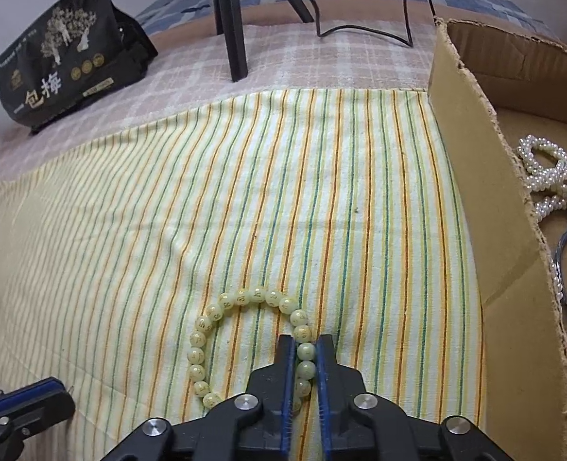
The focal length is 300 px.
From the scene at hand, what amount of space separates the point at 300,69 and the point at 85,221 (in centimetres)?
20.3

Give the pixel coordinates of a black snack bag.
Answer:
(63, 55)

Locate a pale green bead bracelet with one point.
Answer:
(214, 313)

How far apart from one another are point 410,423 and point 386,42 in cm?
29.8

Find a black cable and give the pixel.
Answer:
(349, 26)

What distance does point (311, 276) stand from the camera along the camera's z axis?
0.13 metres

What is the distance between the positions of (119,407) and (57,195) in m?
0.20

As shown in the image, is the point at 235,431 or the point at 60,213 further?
the point at 60,213

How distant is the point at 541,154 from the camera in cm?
13.1

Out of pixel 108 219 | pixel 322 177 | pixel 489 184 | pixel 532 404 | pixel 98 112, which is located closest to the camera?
pixel 532 404

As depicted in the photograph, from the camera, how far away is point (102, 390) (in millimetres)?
122

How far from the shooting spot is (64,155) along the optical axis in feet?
0.79

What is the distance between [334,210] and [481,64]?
145 millimetres

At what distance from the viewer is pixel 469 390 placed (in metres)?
0.09

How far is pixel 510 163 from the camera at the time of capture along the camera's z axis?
0.240 feet

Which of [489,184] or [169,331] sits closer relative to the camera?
[489,184]

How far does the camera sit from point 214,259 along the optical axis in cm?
14.6

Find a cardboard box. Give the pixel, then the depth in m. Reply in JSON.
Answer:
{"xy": [472, 177], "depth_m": 0.114}

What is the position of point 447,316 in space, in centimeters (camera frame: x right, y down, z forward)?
(7.0, 3.5, 11.0)

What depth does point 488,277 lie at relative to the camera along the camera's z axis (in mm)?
101

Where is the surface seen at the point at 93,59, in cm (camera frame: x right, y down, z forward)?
(-22.2, -20.6, 25.4)

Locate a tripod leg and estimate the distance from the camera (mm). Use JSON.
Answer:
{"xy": [231, 26], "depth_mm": 220}
